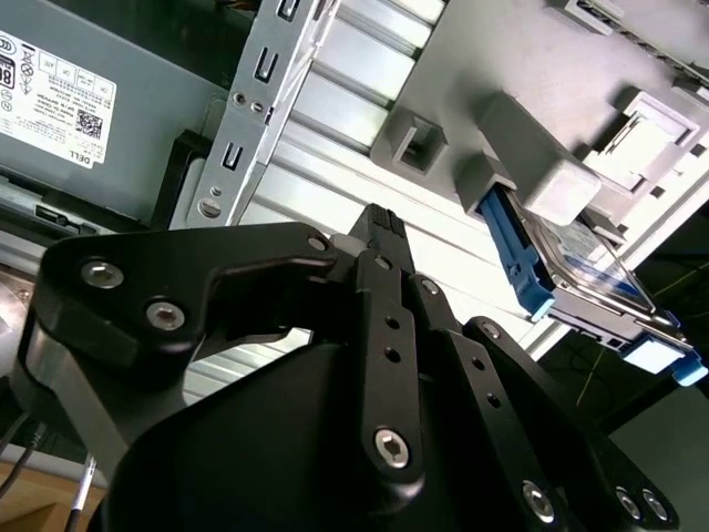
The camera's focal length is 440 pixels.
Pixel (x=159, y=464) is 12.0 inches above the table.
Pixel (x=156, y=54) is 6.1 inches above the table.
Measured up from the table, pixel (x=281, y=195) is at 0.0 inches.
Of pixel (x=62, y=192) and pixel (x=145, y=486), pixel (x=62, y=192) is lower.
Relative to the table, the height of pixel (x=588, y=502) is 11.5 inches.
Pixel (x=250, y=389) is 11.4 inches above the table.
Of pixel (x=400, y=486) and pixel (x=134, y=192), pixel (x=134, y=192) is lower.
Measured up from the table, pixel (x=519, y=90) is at 0.0 inches.
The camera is 13.2 inches above the table.
